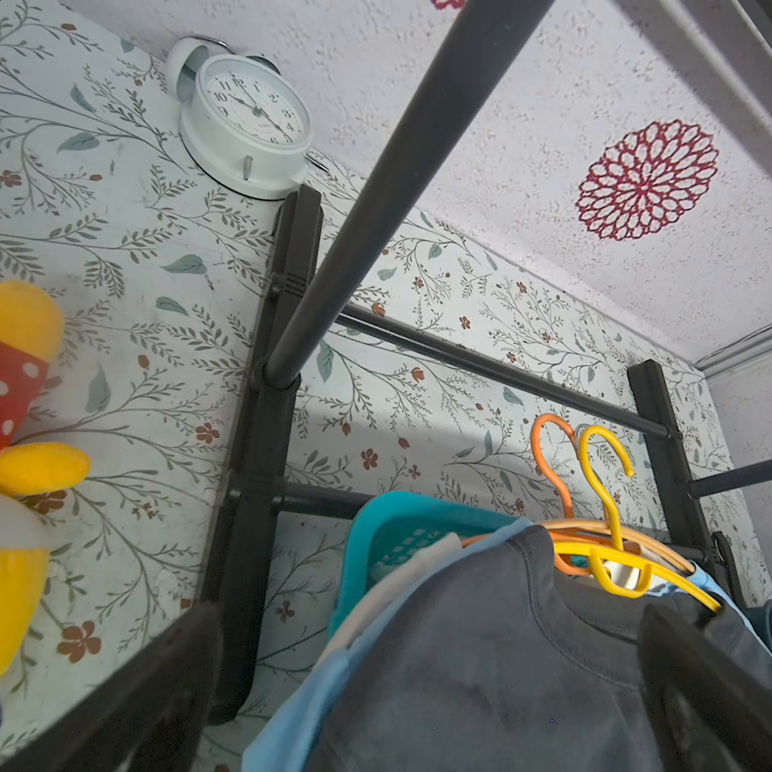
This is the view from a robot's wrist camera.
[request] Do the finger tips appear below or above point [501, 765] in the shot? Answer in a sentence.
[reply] The finger tips appear above point [501, 765] in the shot.
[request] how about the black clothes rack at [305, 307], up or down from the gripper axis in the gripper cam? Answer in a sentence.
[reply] Going by the hand-eye camera, the hand must shift toward the black clothes rack up.
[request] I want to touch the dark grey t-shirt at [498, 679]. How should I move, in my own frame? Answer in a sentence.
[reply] The move that takes the tool tip to the dark grey t-shirt, in its own frame, is 2.7 centimetres to the right, 12.2 centimetres down and 6.0 centimetres forward.
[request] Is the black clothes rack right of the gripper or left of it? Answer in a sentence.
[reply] In this image, the black clothes rack sits on the gripper's left.
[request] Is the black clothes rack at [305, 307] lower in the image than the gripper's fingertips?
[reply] No.
